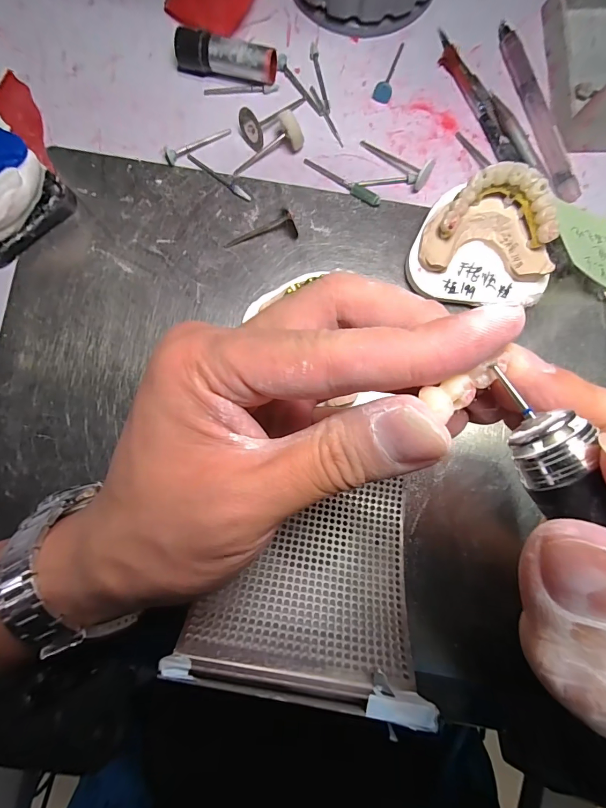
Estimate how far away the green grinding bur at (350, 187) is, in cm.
22.2
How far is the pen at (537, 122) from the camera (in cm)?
22.3
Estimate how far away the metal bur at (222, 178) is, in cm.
22.3
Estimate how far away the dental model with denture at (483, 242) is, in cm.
20.3
